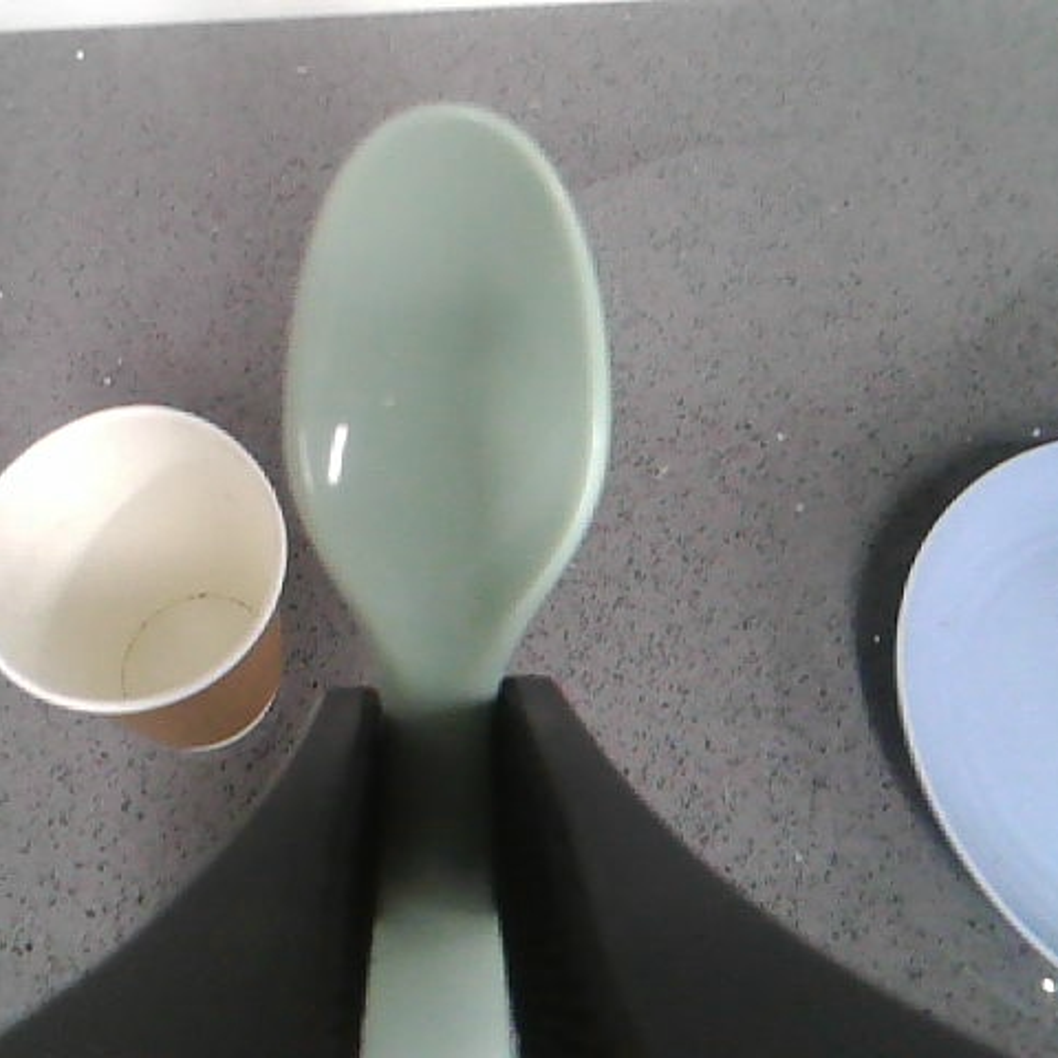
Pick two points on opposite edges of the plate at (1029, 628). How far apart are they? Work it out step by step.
Actual size ≈ 18.3 cm
Opposite edges: (1029, 450), (1029, 940)
Size in pixels = 940 - 450 = 490 px
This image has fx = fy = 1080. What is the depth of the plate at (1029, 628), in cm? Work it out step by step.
Distance = focal length * actual size / size in pixels = 1080 * 18.3 / 490 = 40.3 cm
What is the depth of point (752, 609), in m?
0.430
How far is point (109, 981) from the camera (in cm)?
6.6
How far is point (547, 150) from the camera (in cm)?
53.1
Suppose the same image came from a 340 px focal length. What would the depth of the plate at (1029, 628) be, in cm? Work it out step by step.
Distance = focal length * actual size / size in pixels = 340 * 18.3 / 490 = 12.7 cm
